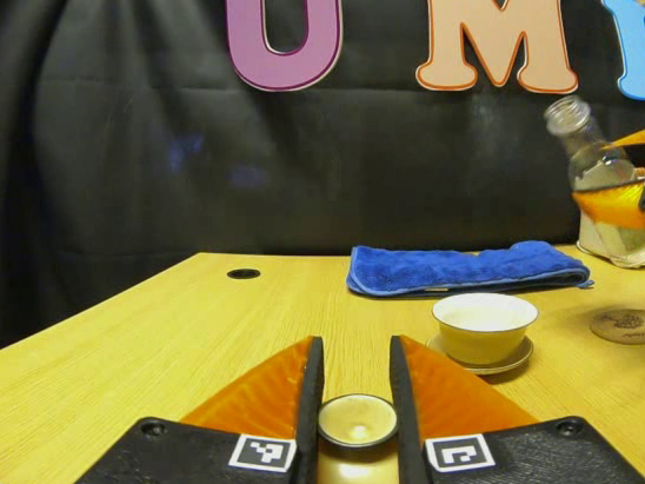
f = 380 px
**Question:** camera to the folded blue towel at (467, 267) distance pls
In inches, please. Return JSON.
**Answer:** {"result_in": 18.2}

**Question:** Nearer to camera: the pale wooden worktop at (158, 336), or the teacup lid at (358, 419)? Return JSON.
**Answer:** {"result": "teacup lid"}

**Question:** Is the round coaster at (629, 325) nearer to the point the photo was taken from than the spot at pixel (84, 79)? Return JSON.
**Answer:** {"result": true}

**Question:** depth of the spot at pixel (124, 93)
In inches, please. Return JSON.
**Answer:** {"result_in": 23.3}

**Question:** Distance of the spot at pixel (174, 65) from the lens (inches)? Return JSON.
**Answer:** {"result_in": 23.8}

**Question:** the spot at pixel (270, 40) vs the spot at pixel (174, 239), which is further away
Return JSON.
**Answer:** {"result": "spot at pixel (174, 239)"}

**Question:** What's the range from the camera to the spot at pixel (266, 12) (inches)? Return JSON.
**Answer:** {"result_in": 21.4}

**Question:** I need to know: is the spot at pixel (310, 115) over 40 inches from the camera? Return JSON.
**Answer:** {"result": false}

